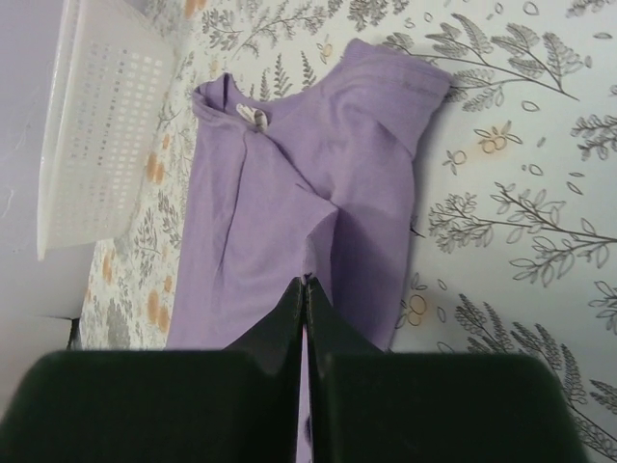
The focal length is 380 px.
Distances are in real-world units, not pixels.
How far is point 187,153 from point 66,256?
0.56 m

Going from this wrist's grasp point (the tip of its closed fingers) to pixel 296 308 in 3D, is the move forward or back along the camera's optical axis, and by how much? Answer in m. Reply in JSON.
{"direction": "back", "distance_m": 0.042}

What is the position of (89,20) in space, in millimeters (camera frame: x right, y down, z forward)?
(-209, -205, 356)

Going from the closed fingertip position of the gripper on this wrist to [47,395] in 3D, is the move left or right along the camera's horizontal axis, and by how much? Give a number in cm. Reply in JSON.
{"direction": "left", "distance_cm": 2.0}

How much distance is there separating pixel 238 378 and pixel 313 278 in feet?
0.35

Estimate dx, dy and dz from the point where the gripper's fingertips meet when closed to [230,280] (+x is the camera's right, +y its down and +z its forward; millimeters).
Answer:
(-55, 13, 126)

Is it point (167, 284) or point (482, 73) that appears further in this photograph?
point (167, 284)

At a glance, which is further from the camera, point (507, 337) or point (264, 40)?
point (264, 40)

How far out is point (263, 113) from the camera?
26.8cm

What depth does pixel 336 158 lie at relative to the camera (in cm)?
19.2

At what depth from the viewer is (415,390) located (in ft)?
0.10

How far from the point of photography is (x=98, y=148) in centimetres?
44.1

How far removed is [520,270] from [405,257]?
47 millimetres

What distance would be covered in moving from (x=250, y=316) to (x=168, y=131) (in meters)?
0.29

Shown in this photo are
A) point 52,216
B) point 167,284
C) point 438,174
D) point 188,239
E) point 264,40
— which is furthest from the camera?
point 52,216

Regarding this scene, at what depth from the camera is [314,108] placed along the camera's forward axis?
215 millimetres

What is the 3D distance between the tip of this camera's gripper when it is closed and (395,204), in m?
0.05

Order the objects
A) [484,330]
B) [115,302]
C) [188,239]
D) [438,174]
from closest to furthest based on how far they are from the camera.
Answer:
1. [484,330]
2. [438,174]
3. [188,239]
4. [115,302]

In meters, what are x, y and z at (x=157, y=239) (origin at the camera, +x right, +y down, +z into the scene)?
(-0.179, 0.005, 0.448)

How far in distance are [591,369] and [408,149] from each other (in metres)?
0.10

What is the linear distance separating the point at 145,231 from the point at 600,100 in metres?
0.48

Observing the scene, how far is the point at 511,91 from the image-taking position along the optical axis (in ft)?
0.46

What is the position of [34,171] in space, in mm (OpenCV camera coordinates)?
(-500, -118, 681)

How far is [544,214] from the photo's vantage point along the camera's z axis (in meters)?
0.13

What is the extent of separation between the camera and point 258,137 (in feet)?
0.83

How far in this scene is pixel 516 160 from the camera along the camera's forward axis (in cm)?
13.7
